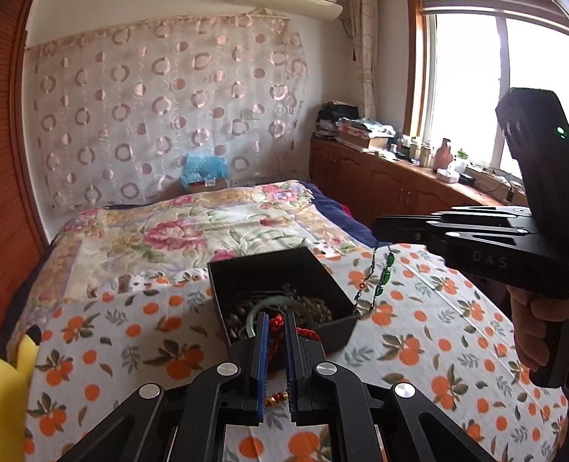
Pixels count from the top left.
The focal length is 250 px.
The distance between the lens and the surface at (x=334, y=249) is 95 centimeters.
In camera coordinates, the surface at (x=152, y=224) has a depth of 107 centimeters.
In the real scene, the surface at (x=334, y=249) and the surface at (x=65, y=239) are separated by 121 centimeters, point to point.
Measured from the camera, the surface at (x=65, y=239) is 84 centimeters away.
